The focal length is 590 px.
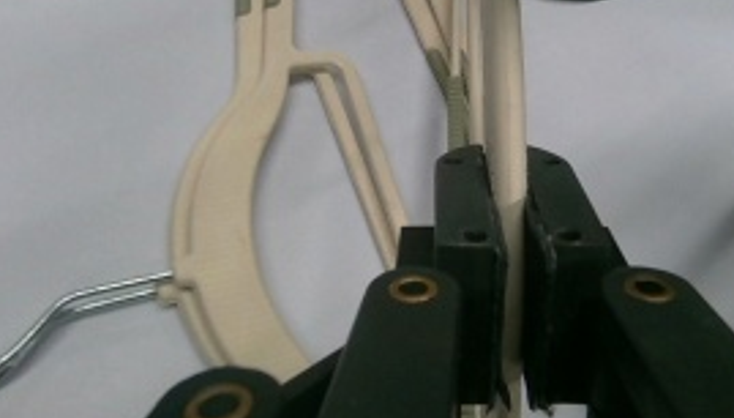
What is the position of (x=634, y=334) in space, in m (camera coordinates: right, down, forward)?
(0.029, 0.014, 0.062)

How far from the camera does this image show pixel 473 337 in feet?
0.257

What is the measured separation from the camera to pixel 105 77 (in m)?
0.212

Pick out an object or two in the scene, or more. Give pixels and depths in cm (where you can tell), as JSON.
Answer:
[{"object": "metal hook", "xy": [50, 318], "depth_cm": 17.6}, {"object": "cream plastic clothes hanger", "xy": [500, 80]}]

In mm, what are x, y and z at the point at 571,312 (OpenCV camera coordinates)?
(27, 13, 76)

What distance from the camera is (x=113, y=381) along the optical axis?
17.4 centimetres

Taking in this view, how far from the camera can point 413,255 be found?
86 mm

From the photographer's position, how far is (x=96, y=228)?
7.50 inches

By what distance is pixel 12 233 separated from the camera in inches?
7.27

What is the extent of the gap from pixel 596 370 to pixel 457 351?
25mm

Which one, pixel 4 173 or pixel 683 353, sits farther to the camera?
pixel 4 173

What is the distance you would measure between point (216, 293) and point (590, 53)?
0.683ft

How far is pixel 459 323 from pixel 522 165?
3.4 cm

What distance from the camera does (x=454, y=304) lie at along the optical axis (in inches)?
2.66

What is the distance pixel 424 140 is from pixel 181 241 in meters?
0.097

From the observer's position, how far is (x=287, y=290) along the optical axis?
0.641 feet

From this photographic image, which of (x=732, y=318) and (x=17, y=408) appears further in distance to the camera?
(x=732, y=318)

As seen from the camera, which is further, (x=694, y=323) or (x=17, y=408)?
(x=17, y=408)
